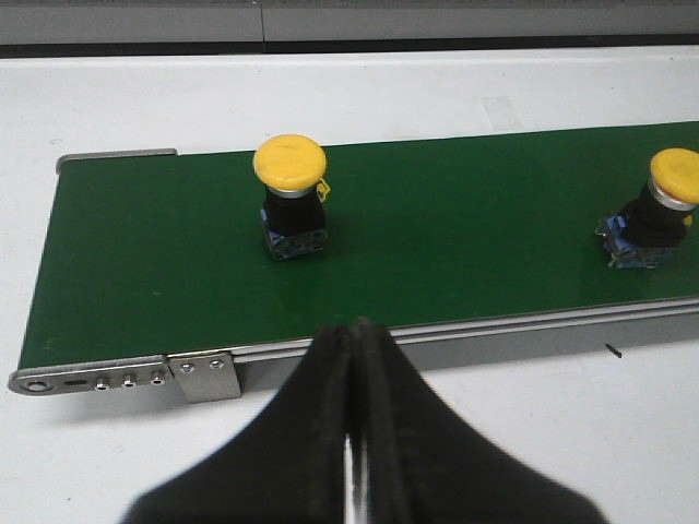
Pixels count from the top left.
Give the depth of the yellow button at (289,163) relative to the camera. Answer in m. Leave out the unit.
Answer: 0.275
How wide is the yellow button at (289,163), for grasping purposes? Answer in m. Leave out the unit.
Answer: 0.037
